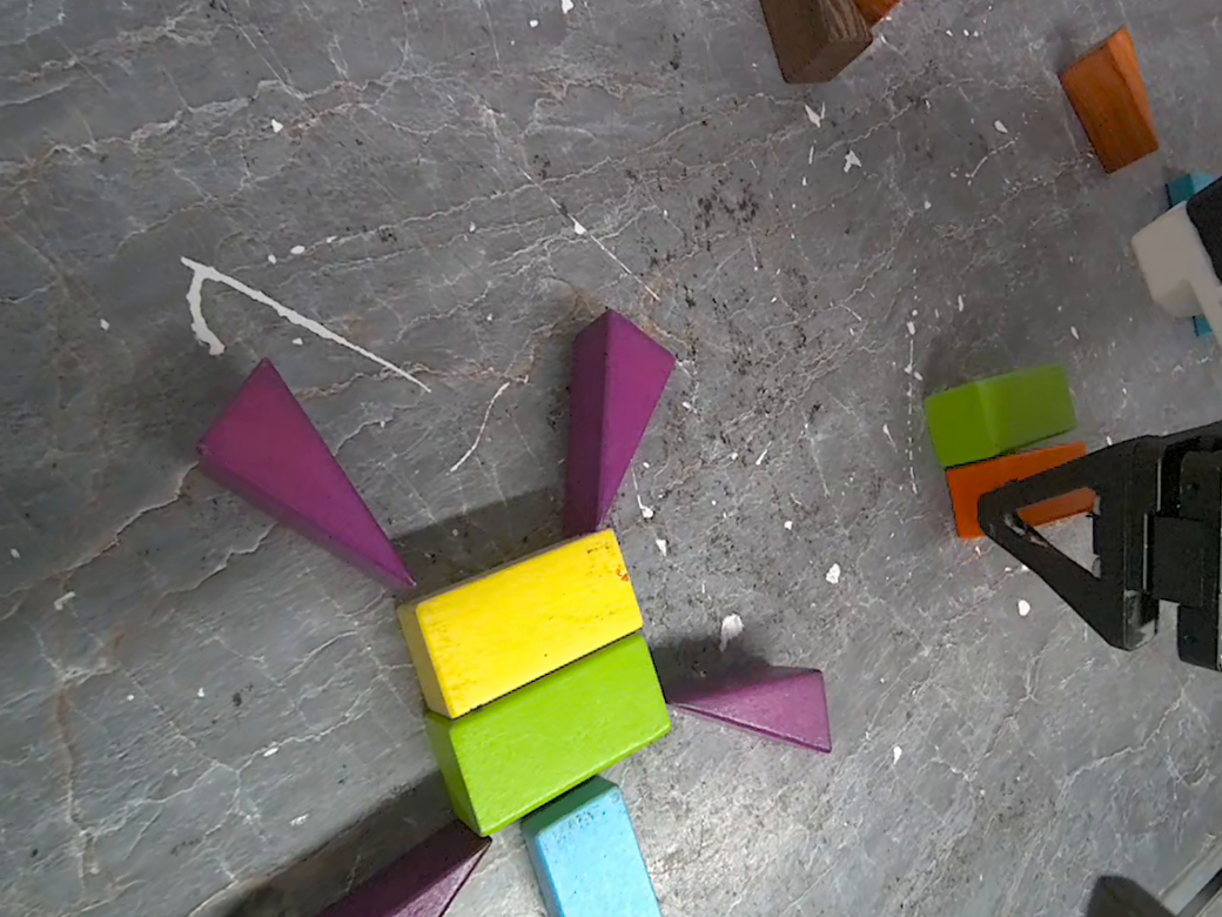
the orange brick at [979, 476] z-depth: 33.3 cm
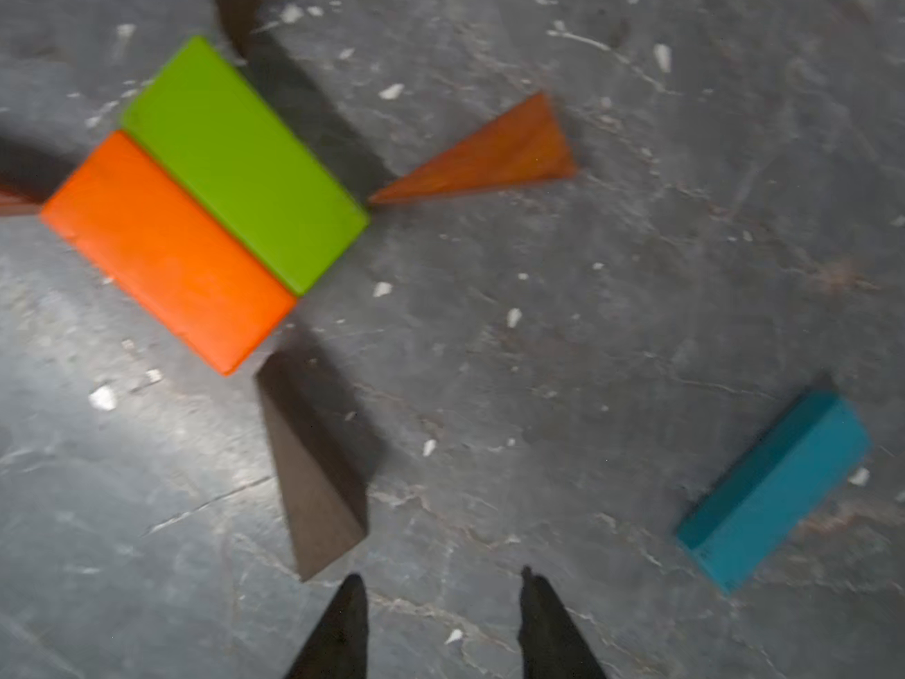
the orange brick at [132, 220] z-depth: 12.0 cm
